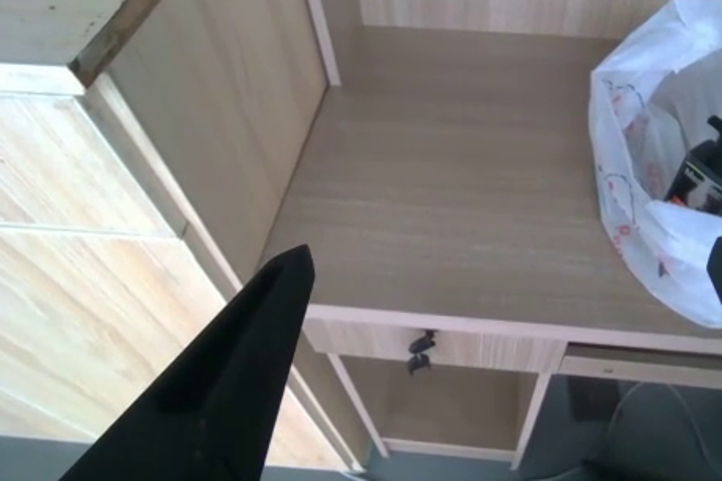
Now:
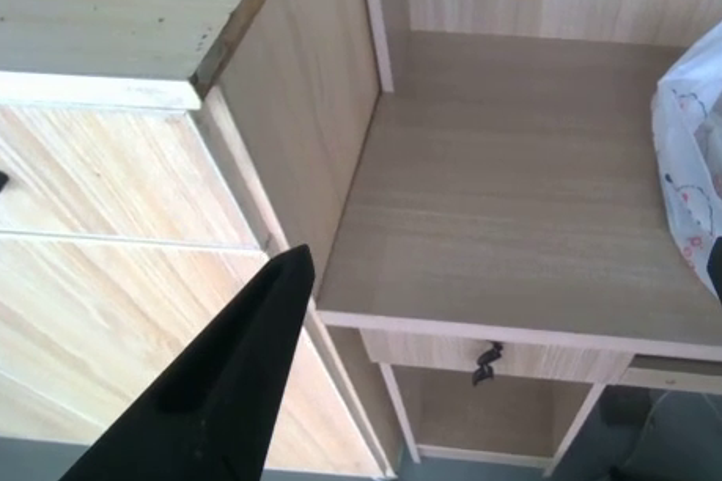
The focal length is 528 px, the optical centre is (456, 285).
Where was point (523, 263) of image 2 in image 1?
[455, 252]
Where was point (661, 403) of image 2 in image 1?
[630, 395]
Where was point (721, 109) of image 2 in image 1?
[659, 100]
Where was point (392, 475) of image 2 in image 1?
[359, 469]
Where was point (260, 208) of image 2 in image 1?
[172, 195]
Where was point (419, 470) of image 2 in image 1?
[388, 464]
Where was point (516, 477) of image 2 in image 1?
[483, 470]
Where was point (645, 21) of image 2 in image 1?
[593, 14]
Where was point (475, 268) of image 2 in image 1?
[408, 257]
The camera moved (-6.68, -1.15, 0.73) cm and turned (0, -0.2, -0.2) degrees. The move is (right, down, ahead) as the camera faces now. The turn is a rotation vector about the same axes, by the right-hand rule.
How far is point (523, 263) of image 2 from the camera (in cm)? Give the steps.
Match in image 1: (455, 252)
Lens distortion: small
Corrected for the turn = (455, 252) rotated by (0, 0.2, 0.2) degrees = (457, 252)
Parallax in x = 457 - 523 = -66 px
Pixels from centre = 457 - 456 = 1 px
Depth = (focal length * move right - pixels from centre * move ahead) / parallax = (528 * (-6.68) - 1 * 0.73) / (-66) = (-3527.04 - 0.73) / (-66) = -3527.77 / (-66) = 53.5 cm
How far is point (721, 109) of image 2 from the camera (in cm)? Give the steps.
Match in image 1: (659, 100)
Lens distortion: small
Corrected for the turn = (659, 100) rotated by (0, 0.2, 0.2) degrees = (662, 100)
Parallax in x = 662 - 721 = -59 px
Pixels from centre = 662 - 456 = 206 px
Depth = (focal length * move right - pixels from centre * move ahead) / parallax = (528 * (-6.68) - 206 * 0.73) / (-59) = (-3527.04 - 150.38) / (-59) = -3677.42 / (-59) = 62.3 cm
